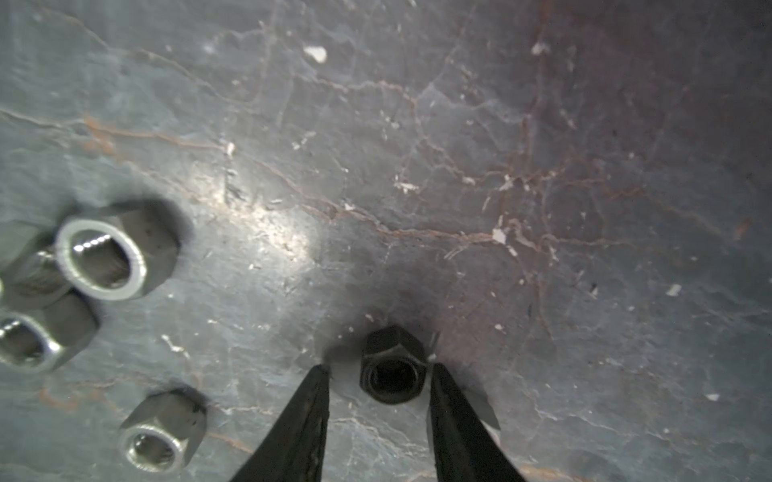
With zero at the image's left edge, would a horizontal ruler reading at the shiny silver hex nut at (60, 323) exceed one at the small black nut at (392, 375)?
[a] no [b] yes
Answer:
a
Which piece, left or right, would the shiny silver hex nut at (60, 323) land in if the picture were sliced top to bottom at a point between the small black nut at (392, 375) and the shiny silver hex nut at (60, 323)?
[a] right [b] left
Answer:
b
